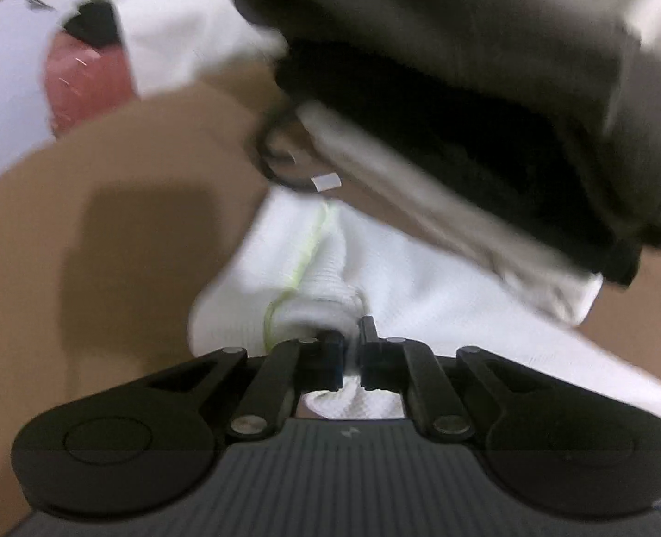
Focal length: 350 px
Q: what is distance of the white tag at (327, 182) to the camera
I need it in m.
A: 0.253m.
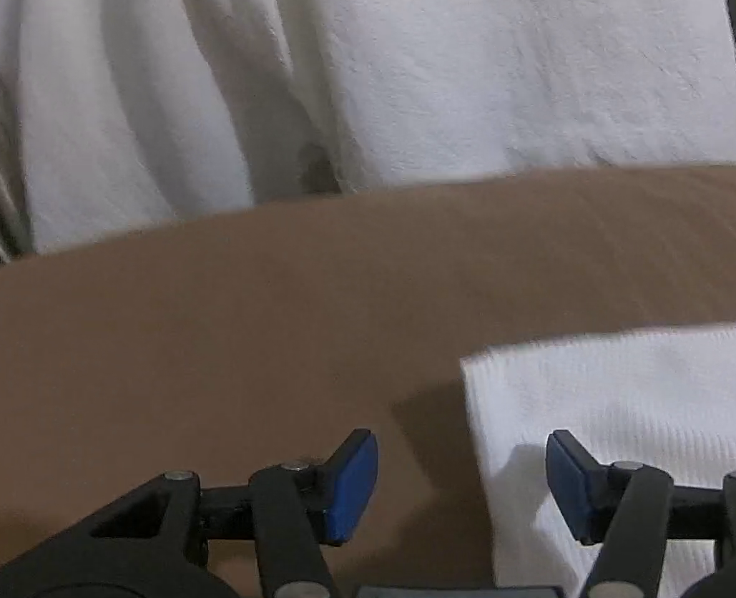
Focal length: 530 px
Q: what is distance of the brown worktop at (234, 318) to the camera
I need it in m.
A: 0.285m.
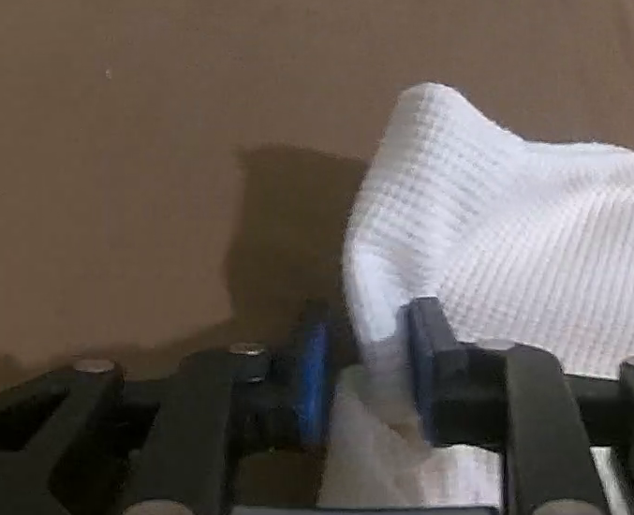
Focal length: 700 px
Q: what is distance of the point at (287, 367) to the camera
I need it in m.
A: 0.106m.
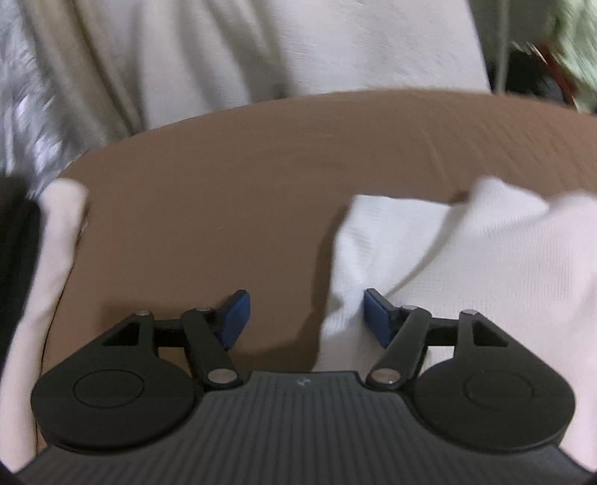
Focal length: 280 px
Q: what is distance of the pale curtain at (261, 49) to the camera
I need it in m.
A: 0.476m.
